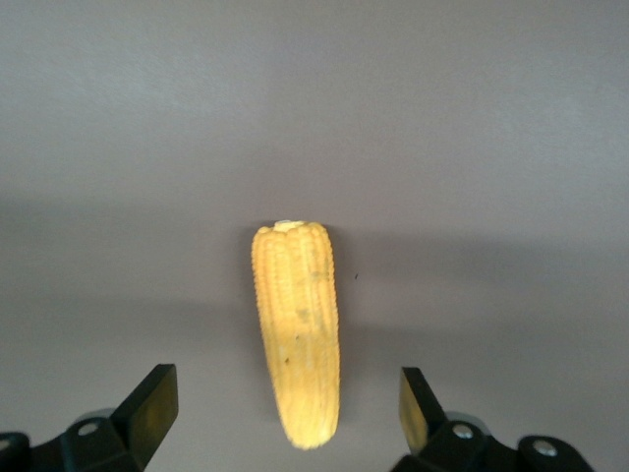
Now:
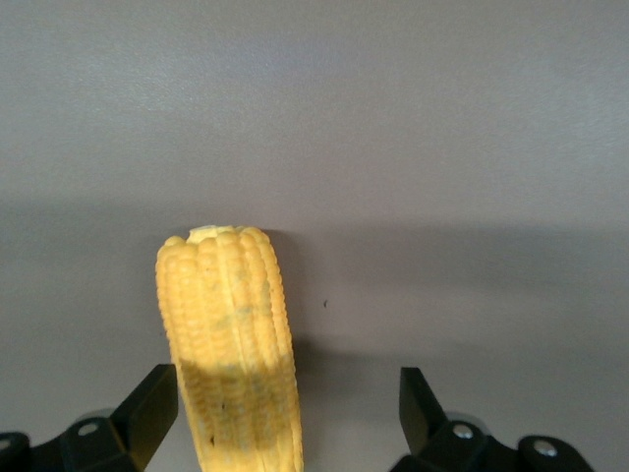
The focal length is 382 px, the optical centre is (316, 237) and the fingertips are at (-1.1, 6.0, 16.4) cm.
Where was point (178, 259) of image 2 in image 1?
[273, 241]
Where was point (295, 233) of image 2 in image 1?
[338, 228]
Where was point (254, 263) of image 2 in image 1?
[320, 245]
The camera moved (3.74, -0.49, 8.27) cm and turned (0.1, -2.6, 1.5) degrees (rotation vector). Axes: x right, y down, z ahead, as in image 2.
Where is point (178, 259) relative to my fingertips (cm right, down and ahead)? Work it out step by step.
Same point in image 1: (273, 241)
Lens distortion: small
Corrected for the turn = (273, 241) rotated by (-0.1, 2.6, -1.5) degrees = (291, 243)
Parallax in x = 291 − 178 = 113 px
Pixels from centre = 291 − 316 = -25 px
Depth = (focal length × move right − pixels from centre × move ahead) ÷ parallax = (382 × 3.74 − (-25) × 8.27) ÷ 113 = (1428.68 − (-206.75)) ÷ 113 = 1635.43 ÷ 113 = 14.5 cm
Right of the camera = (x − centre x) × depth ÷ focal length = (178 − 316) × 14.5 ÷ 382 = -5.2 cm
Down from the camera = (y − centre y) × depth ÷ focal length = (259 − 237) × 14.5 ÷ 382 = 0.8 cm
From the fingertips = (right, down, depth) − fingertips = (-5.2, 0.8, 14.5) − (-1.1, 6.0, 16.4) = (-4.1, -5.2, -1.9) cm
Between the fingers? no
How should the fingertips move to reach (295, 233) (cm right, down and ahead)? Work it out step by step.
Same point in image 1: (338, 228)
Lens distortion: small
Corrected for the turn = (338, 228) rotated by (-0.1, 2.6, -1.5) degrees = (355, 228)
Parallax in x = 355 − 295 = 60 px
Pixels from centre = 355 − 316 = 39 px
Depth = (focal length × move right − pixels from centre × move ahead) ÷ parallax = (382 × 3.74 − 39 × 8.27) ÷ 60 = (1428.68 − 322.53) ÷ 60 = 1106.15 ÷ 60 = 18.4 cm
Right of the camera = (x − centre x) × depth ÷ focal length = (295 − 316) × 18.4 ÷ 382 = -1.0 cm
Down from the camera = (y − centre y) × depth ÷ focal length = (233 − 237) × 18.4 ÷ 382 = -0.2 cm
From the fingertips = (right, down, depth) − fingertips = (-1.0, -0.2, 18.4) − (-1.1, 6.0, 16.4) = (0.1, -6.2, 2.0) cm
Between the fingers? no
